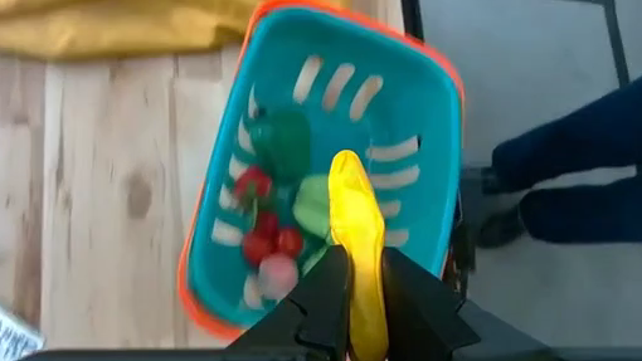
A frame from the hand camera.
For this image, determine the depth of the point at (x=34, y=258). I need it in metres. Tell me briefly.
Estimated at 0.295 metres.
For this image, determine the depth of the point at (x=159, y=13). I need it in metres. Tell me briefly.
Estimated at 0.348 metres.
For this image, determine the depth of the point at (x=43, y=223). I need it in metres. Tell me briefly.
Estimated at 0.301 metres.
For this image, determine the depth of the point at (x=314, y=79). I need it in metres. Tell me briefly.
Estimated at 0.358 metres.
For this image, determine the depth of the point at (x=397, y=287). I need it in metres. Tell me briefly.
Estimated at 0.085 metres.
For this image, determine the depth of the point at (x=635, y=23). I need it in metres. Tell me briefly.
Estimated at 1.883 metres.
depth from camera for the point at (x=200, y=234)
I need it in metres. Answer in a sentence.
It's roughly 0.233 metres from the lens.
